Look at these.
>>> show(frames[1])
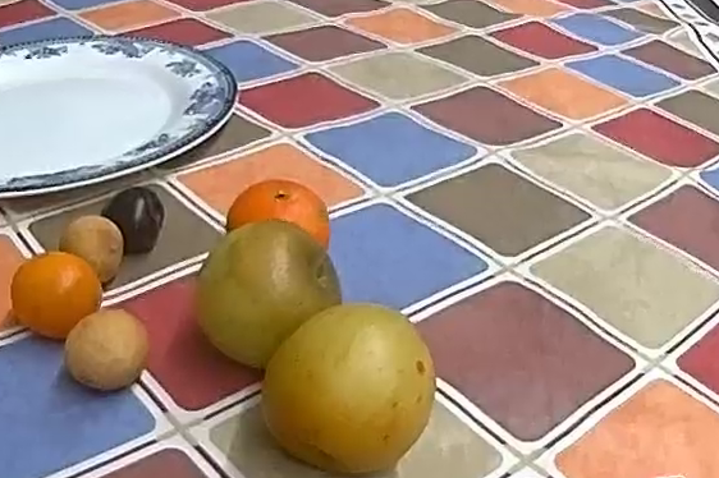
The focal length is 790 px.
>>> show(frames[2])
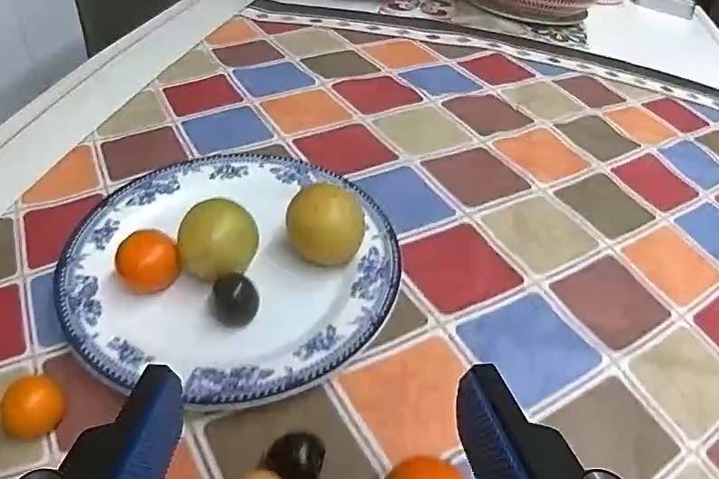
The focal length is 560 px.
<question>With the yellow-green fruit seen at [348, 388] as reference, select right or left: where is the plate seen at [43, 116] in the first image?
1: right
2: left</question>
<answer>2</answer>
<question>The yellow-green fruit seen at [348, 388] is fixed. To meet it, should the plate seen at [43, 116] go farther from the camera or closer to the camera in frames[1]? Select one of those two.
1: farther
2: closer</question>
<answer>2</answer>
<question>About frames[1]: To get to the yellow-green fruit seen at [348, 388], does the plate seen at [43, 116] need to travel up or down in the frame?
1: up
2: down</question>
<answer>2</answer>
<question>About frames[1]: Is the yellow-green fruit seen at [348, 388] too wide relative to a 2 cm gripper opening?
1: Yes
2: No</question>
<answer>1</answer>
